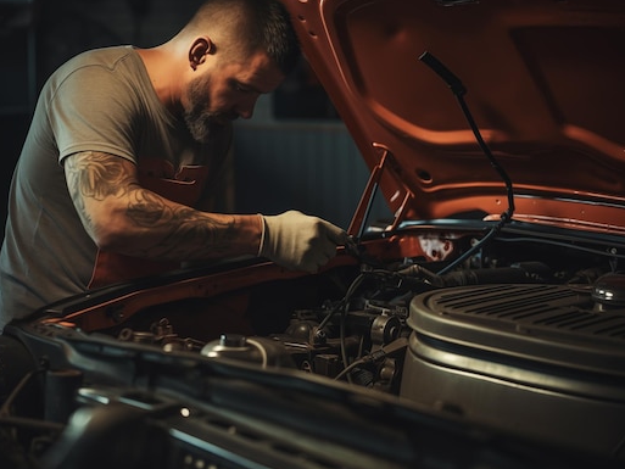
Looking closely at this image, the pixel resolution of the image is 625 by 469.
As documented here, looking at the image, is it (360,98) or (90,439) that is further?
(360,98)

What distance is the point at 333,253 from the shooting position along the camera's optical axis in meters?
2.06

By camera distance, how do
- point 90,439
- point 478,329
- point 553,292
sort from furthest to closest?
1. point 553,292
2. point 478,329
3. point 90,439

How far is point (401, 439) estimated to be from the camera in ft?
3.79

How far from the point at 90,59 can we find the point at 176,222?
1.53ft

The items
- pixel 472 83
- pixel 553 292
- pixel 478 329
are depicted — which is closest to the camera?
pixel 478 329

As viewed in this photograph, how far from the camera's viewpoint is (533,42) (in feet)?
6.31

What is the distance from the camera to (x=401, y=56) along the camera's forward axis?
83.1 inches

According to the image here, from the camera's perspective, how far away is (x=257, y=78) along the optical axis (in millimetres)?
2135

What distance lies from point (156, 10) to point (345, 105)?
488 centimetres

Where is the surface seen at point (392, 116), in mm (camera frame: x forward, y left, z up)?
(2273, -189, 278)

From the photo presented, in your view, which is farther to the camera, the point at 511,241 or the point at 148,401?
the point at 511,241

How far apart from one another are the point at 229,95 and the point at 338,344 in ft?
2.10

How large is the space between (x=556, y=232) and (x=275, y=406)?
1103mm

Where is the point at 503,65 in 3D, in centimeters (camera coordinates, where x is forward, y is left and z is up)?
(200, -39, 35)

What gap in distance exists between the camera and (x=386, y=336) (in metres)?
1.79

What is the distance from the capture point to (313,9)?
2.06 metres

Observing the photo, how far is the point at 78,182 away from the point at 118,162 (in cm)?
9

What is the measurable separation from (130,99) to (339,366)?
28.8 inches

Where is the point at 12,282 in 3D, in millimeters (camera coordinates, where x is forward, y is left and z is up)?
(2149, 669, -106)

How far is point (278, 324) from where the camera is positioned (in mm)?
2110

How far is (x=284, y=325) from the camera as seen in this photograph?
2.12 metres

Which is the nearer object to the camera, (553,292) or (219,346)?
(219,346)
